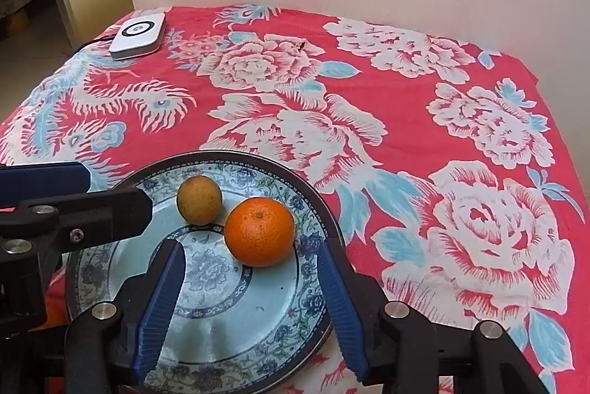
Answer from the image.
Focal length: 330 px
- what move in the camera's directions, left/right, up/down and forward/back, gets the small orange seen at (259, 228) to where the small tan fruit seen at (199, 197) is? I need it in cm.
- Left by 3.2cm, up by 1.2cm, forward by 2.5cm
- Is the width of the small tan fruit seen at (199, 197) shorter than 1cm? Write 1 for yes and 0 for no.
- 0
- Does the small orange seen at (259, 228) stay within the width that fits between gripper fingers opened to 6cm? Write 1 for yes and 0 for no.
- 1
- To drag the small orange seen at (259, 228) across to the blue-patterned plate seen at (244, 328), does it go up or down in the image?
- Down
